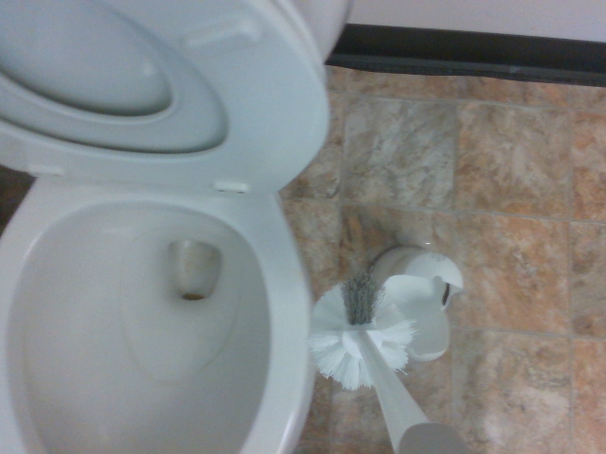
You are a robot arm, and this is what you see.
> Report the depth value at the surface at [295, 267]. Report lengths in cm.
Roughly 62.2cm
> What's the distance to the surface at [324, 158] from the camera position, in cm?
Roughly 101.8cm
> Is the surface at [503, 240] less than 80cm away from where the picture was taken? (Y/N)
N
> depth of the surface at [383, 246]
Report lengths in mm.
Roughly 1005mm
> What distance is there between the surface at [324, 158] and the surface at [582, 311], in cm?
Roughly 51.6cm
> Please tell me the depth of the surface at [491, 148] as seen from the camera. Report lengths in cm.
Roughly 102.3cm
